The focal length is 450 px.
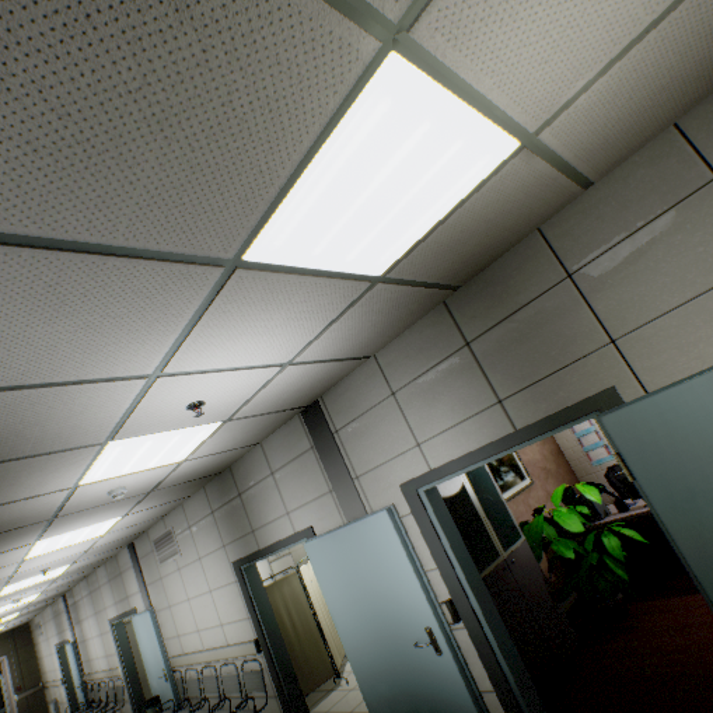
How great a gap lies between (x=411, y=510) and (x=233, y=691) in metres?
4.41

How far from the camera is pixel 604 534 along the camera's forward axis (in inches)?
187

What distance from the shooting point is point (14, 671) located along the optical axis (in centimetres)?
1413

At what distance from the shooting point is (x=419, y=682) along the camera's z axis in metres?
3.64

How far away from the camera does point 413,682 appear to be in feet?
12.1

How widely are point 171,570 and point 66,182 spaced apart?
740 centimetres

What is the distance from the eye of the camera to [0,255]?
137 centimetres

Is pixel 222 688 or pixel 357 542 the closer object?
pixel 357 542

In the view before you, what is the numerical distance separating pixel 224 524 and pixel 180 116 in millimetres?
5613

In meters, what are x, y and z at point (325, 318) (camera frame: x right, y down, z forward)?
(-0.20, -0.23, 2.85)

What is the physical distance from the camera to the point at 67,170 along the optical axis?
1234 millimetres

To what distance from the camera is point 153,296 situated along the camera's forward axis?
6.18 feet

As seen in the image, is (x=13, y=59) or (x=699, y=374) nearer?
(x=13, y=59)

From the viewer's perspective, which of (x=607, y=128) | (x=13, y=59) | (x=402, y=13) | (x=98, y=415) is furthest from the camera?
(x=98, y=415)

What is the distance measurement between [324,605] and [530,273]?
6374mm

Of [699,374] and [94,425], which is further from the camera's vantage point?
[94,425]

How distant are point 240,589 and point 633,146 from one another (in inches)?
239

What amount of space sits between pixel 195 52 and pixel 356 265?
137 cm

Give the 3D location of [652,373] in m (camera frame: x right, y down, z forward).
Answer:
(1.70, 0.11, 2.69)

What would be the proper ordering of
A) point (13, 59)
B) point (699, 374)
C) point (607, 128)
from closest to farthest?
point (13, 59) < point (607, 128) < point (699, 374)

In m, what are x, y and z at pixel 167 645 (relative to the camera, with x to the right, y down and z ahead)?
(-3.32, 5.08, 7.35)

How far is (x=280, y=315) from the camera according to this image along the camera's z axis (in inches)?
100

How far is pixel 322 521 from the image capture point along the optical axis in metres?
4.57
